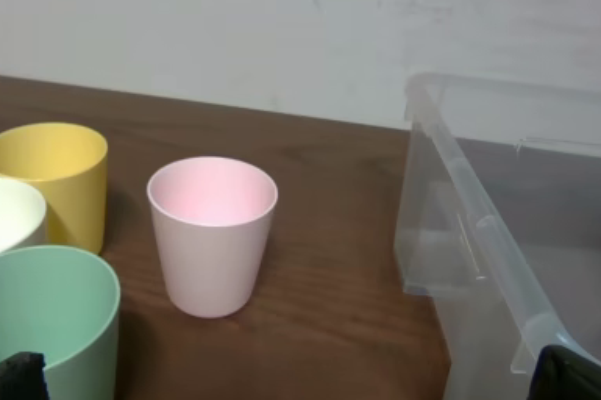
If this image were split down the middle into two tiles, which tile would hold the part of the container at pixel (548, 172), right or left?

right

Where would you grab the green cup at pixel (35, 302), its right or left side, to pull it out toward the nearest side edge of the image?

left

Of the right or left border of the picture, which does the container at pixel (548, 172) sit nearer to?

right

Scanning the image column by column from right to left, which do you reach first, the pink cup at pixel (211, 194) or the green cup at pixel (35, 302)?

the pink cup

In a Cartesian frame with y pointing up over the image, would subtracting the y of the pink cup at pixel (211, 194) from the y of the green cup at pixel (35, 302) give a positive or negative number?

negative

